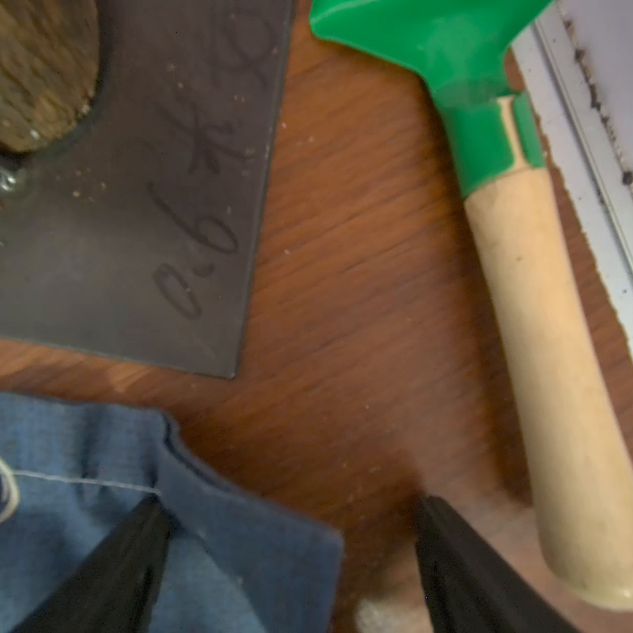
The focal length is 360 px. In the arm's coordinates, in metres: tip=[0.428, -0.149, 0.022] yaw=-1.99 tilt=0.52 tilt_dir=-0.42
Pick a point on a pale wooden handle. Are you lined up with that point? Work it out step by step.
Pale wooden handle: pixel (564, 384)
Going straight down, the gripper lands at: (286, 513)
Error right in the image ~ 0.064 m
Error up in the image ~ 0.036 m
Image right, in the arm's axes = (cos(yaw), sin(yaw)) = (cos(-1.99), sin(-1.99)) = (-0.407, -0.913)
Image up, in the arm's axes = (-sin(yaw), cos(yaw)) = (0.913, -0.407)
Move = error right * image right + error up * image up = 0.064 * (-0.407, -0.913) + 0.036 * (0.913, -0.407) = (0.007, -0.073) m
New position = tip + move = (0.428, -0.149) + (0.007, -0.073) = (0.435, -0.222) m
Length of the move = sqrt(0.007**2 + (-0.073)**2) = 0.073 m
Lined up (within 0.02 m)? 0.073 >= 0.02, so no
